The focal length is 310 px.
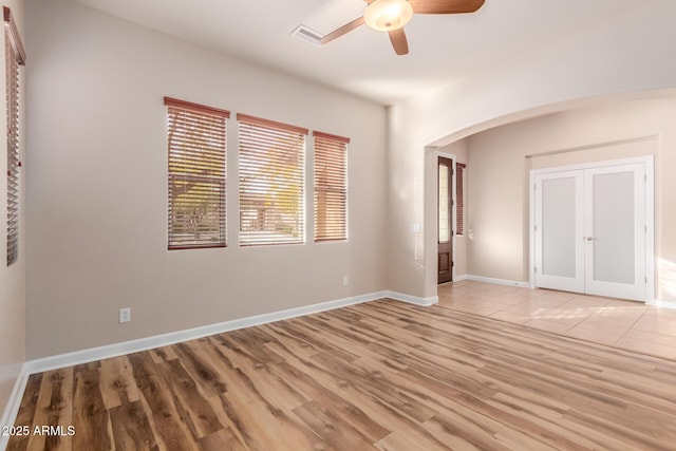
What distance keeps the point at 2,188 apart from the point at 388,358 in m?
3.08

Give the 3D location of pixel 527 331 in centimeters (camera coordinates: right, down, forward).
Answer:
(224, 125, 372)

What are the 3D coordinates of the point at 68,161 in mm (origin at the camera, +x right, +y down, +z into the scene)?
(-2408, -575, 2807)

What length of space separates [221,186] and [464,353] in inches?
124

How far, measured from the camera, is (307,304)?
4.45m

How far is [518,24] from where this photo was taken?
3082mm

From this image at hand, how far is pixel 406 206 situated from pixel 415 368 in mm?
2882

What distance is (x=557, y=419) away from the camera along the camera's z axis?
2.03 meters

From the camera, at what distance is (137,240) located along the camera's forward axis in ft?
10.3

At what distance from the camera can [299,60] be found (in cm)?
384

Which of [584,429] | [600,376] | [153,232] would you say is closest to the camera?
[584,429]

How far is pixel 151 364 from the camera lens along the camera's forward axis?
2830 mm

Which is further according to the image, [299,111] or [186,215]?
[299,111]

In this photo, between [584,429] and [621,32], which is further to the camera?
[621,32]

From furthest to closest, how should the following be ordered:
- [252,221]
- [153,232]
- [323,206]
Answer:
[323,206], [252,221], [153,232]

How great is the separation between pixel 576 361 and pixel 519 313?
1.61 metres

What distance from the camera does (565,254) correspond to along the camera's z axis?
575 cm

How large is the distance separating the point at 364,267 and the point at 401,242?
2.44 feet

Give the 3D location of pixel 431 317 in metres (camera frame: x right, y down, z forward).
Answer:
(1.27, 1.25, 4.28)

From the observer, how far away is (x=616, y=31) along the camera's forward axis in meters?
3.00

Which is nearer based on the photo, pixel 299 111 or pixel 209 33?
pixel 209 33

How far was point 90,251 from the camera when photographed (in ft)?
9.53

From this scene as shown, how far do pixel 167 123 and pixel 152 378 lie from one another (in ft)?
8.09
